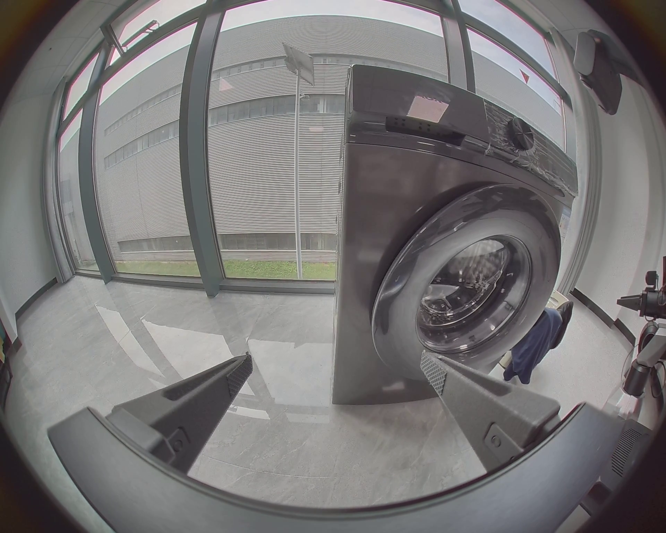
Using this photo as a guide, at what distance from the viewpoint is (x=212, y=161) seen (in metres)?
0.838

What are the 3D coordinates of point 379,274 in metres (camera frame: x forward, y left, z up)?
(0.293, -0.078, -0.014)

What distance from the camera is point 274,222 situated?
1010 mm

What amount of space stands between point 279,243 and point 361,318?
85.7 centimetres

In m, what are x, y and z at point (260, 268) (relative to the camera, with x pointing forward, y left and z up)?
(1.142, 0.472, -0.017)

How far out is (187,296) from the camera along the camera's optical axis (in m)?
1.025

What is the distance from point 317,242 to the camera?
3.491 feet

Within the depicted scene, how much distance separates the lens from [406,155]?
211 mm

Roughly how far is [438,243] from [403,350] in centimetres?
23.1

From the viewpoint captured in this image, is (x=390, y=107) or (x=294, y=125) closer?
(x=390, y=107)

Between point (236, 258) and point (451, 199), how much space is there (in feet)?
3.930

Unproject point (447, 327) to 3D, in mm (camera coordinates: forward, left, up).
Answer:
(436, -321, -172)

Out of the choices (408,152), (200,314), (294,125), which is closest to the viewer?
(408,152)

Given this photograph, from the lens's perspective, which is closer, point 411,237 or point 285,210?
point 411,237

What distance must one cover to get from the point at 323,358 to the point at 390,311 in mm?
538

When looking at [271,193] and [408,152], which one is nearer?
[408,152]

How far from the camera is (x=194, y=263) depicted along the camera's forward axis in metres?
1.096

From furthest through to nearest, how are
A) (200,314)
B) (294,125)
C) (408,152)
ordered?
1. (200,314)
2. (294,125)
3. (408,152)

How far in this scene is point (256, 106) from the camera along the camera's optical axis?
2.356 ft

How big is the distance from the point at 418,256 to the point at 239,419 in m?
0.704

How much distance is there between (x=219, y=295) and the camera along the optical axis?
1.070 meters

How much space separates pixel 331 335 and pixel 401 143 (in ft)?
2.635

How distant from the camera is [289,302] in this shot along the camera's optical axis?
1.051 m
